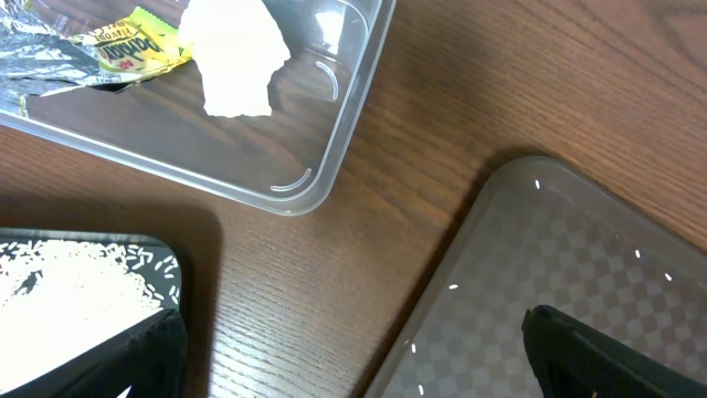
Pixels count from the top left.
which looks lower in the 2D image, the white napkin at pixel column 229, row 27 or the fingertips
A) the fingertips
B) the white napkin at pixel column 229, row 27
A) the fingertips
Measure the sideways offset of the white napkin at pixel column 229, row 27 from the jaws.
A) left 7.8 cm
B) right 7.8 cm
A) left 7.8 cm
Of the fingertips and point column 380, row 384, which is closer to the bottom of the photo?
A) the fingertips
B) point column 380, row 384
B) point column 380, row 384
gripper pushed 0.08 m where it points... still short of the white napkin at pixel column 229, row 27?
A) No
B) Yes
B) Yes
